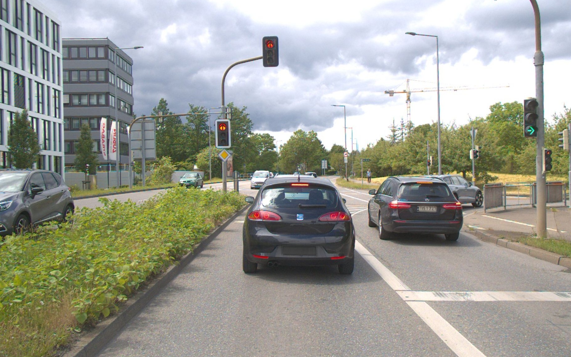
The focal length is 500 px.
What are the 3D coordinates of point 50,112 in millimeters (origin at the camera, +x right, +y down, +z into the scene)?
(-25090, -6756, 53740)

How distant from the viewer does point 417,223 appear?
1081 centimetres

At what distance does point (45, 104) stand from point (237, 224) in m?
44.9

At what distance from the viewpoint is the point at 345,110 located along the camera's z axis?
226 feet

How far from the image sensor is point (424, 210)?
10.9 meters

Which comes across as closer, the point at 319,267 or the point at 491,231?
the point at 319,267

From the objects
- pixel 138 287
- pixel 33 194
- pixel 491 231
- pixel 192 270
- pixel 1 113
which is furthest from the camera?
pixel 1 113

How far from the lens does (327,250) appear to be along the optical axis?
7.13 meters

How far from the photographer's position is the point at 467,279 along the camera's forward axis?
294 inches

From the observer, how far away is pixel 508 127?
63.9 metres

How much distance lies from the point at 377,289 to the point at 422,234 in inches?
190

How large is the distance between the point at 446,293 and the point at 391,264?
2250 millimetres

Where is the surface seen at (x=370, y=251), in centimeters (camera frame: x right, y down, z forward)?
(172, 140, 1018)

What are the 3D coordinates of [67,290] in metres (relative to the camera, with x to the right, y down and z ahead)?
(-2.15, 1.05, 4.96)

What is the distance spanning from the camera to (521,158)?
178ft

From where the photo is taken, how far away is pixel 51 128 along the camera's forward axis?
53743mm

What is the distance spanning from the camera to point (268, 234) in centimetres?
716

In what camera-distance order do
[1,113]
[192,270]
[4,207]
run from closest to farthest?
[192,270]
[4,207]
[1,113]

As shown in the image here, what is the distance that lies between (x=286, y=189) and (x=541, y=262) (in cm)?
472

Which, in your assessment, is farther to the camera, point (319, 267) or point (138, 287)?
point (319, 267)

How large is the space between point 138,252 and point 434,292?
13.7 ft

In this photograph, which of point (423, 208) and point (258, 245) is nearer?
point (258, 245)

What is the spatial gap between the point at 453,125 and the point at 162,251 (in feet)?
182
